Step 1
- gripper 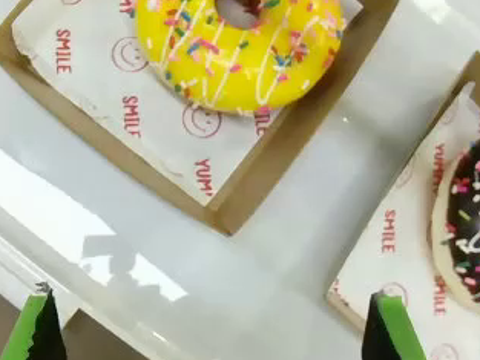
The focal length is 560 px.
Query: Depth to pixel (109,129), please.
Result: It's 245 mm away.
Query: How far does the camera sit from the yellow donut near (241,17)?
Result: 243 mm or so.
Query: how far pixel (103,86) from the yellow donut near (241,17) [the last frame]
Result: Somewhere around 71 mm.
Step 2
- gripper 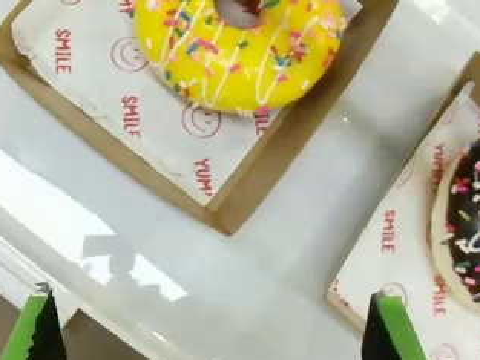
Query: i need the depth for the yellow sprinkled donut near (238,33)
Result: 227 mm from the camera.
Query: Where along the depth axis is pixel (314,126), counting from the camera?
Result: About 233 mm from the camera.
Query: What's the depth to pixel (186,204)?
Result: Roughly 245 mm.
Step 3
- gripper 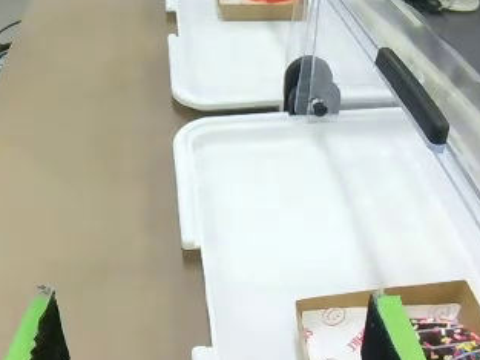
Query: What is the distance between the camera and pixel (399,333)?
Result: Looks like 117 mm.
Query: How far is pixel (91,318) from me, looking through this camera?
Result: Roughly 431 mm.
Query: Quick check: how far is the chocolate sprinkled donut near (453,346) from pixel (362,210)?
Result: They're about 186 mm apart.
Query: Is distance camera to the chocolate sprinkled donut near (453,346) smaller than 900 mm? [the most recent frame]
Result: Yes
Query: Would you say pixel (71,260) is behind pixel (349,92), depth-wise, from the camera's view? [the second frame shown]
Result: No
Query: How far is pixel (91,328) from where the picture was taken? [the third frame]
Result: It's 422 mm away.
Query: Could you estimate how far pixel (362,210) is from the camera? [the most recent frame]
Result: Approximately 523 mm.
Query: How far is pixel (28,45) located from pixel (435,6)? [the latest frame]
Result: Just about 2841 mm.
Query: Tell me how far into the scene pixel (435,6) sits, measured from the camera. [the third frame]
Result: Roughly 3059 mm from the viewpoint.
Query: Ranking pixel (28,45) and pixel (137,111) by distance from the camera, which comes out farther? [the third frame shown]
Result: Pixel (28,45) is the farther one.
